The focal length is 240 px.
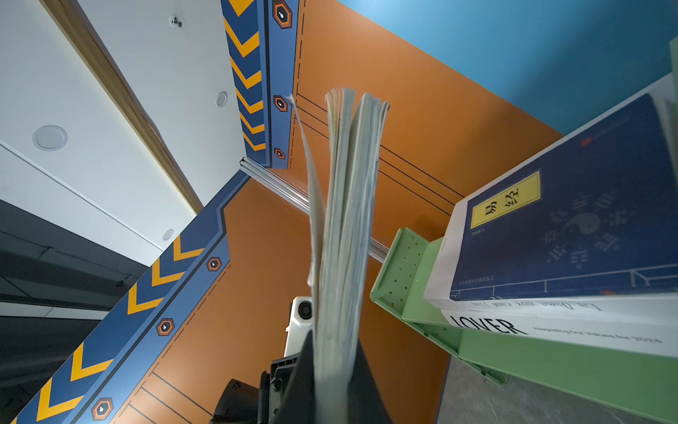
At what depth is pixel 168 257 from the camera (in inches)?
29.51

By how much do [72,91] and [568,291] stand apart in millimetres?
1934

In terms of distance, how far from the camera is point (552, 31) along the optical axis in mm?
285

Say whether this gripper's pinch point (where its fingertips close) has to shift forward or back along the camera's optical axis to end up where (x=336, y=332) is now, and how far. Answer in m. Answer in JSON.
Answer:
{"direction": "back", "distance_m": 0.025}

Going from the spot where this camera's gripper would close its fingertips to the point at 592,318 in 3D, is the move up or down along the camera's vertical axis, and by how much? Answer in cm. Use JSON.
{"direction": "down", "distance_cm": 2.5}

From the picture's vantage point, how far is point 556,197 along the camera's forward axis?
20.8cm

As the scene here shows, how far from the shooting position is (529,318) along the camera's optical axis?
0.718ft

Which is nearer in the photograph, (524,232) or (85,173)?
(524,232)

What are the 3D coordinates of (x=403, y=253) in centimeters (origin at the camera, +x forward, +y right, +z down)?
(61.1, 18.6, 11.5)

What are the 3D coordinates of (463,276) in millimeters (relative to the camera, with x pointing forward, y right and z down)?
(284, 158, 79)

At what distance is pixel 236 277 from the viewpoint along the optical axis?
0.768 m

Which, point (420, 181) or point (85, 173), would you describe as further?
point (85, 173)

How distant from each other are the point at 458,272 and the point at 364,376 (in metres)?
0.275

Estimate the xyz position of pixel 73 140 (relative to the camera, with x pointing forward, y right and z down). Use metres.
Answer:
(1.342, -1.456, -0.347)

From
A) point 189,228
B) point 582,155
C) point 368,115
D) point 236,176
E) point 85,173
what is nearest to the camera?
point 368,115

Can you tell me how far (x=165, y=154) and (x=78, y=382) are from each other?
1740 mm

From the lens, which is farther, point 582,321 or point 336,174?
point 582,321

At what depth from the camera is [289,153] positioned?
2.492 feet

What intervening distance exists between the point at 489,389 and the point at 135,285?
986mm

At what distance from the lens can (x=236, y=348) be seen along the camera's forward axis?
693 mm

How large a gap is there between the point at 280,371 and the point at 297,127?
21.38 inches

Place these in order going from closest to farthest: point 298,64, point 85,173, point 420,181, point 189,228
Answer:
point 298,64
point 420,181
point 189,228
point 85,173

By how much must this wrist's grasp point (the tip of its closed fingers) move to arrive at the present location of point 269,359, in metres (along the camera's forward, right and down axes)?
(0.606, -0.178, 0.374)

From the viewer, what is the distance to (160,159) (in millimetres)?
1938

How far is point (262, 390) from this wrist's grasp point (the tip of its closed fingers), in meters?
0.210

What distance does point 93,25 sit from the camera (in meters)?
1.164

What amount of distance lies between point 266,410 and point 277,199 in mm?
718
